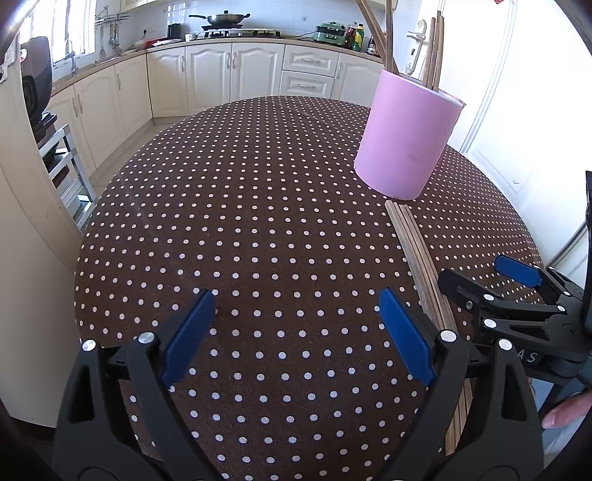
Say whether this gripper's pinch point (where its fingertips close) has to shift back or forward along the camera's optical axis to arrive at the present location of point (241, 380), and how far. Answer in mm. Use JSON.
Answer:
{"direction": "back", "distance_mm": 34}

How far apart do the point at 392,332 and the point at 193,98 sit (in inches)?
81.83

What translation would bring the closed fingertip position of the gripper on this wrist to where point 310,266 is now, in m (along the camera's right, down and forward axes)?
(0.008, -0.011, 0.018)

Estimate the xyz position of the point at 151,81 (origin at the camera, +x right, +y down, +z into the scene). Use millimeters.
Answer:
(-1273, -1272, 1366)

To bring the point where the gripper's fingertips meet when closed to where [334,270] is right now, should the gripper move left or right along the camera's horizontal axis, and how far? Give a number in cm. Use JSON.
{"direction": "right", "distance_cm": 2.4}

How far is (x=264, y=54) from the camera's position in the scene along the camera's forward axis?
4.301ft

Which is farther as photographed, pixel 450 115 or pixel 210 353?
pixel 450 115

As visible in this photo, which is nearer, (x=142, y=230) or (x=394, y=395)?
(x=394, y=395)

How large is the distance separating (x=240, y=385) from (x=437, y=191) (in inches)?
10.60

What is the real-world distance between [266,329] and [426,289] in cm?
11.0

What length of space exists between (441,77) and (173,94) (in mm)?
1941

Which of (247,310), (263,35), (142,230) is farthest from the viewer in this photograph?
(263,35)

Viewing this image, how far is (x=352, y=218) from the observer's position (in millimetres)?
182

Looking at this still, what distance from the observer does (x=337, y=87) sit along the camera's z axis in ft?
4.915

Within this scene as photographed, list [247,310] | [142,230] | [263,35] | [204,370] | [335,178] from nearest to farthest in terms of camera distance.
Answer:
[204,370], [247,310], [142,230], [335,178], [263,35]

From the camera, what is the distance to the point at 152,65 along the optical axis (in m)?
1.250

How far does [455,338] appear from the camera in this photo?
64mm

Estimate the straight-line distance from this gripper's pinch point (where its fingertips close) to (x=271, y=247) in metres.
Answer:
0.038

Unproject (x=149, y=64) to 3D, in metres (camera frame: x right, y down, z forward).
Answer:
(-1.252, -1.382, 1.234)

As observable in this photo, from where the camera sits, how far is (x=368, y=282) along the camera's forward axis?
14.6cm

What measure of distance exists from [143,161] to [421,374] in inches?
10.98

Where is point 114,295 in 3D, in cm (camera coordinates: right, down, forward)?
(-12.0, 4.3, 10.9)

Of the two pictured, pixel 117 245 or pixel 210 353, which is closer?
pixel 210 353

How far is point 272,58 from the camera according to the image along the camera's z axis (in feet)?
4.376

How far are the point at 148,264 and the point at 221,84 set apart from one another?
1.860 m

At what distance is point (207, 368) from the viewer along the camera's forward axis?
0.318 feet

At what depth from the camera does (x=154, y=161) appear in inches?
7.82
